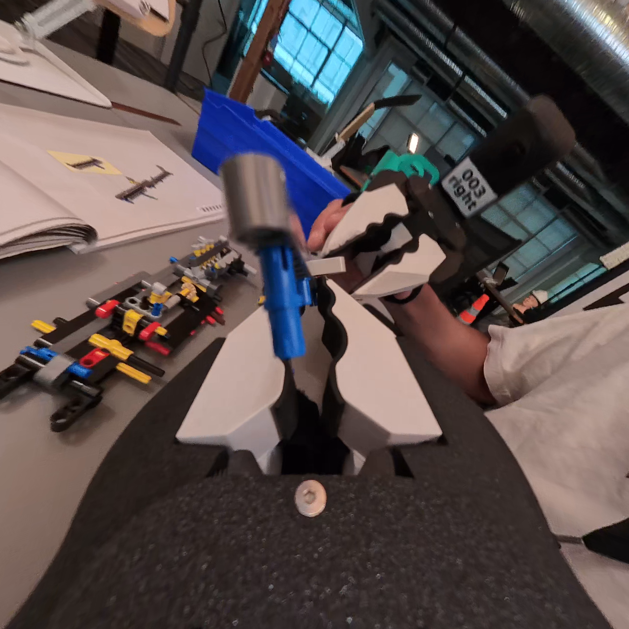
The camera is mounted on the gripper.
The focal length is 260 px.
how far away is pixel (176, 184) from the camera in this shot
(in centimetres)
35.9 centimetres

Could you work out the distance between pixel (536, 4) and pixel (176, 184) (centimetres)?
388.9 centimetres

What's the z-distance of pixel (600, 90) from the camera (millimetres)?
2552 millimetres

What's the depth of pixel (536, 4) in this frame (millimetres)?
2336 millimetres

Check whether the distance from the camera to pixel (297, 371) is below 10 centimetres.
no

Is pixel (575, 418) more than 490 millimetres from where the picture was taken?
no

